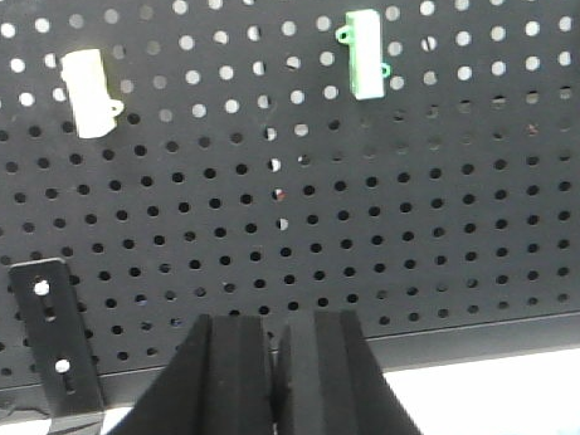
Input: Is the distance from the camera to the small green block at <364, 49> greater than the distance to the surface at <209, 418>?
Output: yes
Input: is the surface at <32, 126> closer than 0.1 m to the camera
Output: no
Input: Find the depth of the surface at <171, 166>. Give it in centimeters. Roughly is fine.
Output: 30 cm
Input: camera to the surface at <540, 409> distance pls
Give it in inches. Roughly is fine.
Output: 13 in
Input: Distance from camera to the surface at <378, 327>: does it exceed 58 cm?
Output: no
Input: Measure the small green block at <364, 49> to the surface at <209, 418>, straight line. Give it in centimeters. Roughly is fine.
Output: 22 cm
